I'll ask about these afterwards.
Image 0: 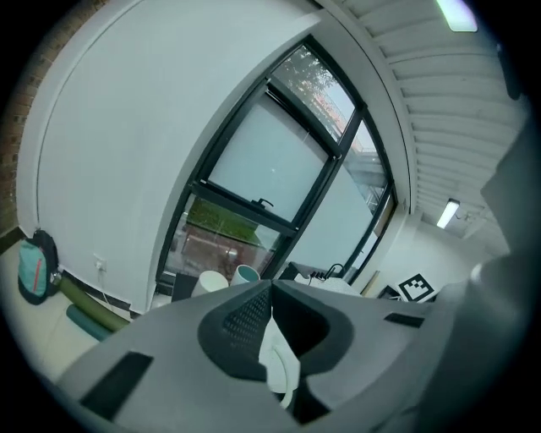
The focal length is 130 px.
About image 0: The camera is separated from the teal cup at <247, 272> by 47.0 cm.
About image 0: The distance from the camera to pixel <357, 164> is 159.6 cm.
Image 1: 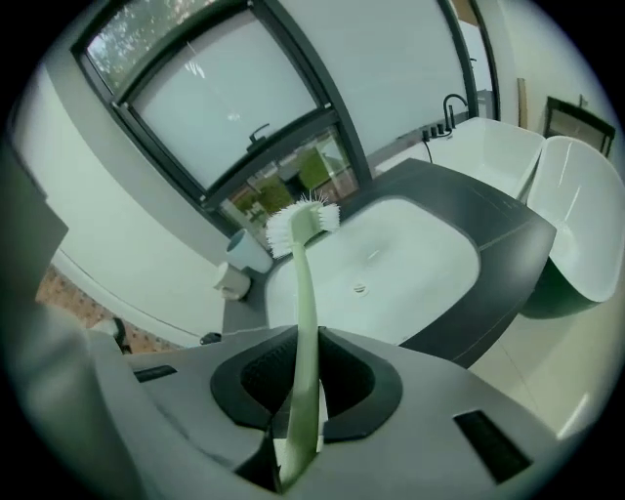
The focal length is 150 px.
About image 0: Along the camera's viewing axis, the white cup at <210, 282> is 33.7 cm out.
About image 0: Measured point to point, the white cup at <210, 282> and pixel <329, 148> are 150.2 cm apart.
